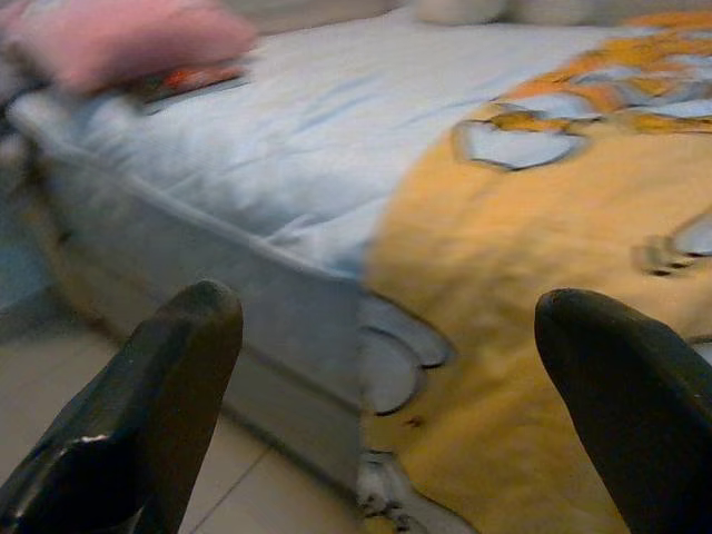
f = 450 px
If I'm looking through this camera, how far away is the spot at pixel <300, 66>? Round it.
Somewhere near 91 centimetres.
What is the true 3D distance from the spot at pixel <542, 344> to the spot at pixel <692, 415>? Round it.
Best guess: 4 centimetres.
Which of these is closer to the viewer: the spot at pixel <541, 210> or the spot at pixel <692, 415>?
the spot at pixel <692, 415>
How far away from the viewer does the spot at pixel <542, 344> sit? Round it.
Maybe 10 centimetres.
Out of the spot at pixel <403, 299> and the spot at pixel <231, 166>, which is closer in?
The spot at pixel <403, 299> is in front.
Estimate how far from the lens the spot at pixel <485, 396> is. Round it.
The spot at pixel <485, 396> sits about 39 centimetres away.
